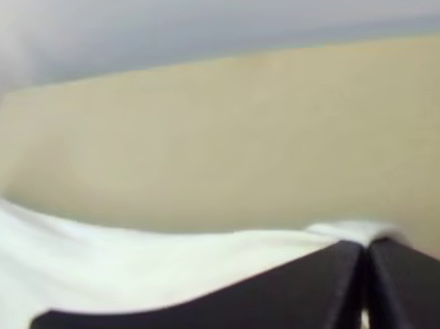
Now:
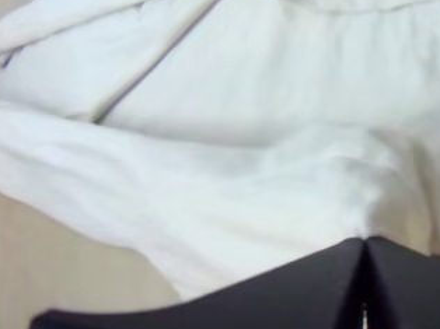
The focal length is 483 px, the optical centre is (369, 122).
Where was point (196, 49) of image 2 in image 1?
out of view
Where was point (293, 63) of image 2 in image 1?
out of view
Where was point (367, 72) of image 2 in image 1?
out of view
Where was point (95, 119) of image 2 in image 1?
out of view
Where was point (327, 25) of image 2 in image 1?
out of view
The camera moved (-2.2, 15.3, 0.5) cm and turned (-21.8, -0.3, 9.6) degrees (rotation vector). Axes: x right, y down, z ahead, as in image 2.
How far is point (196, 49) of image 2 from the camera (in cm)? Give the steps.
Same point in image 1: out of view, so can't triangulate
Depth by eye ≈ 31.2 cm
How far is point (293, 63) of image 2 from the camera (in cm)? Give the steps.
Same point in image 1: out of view, so can't triangulate
Depth by eye ≈ 27.4 cm
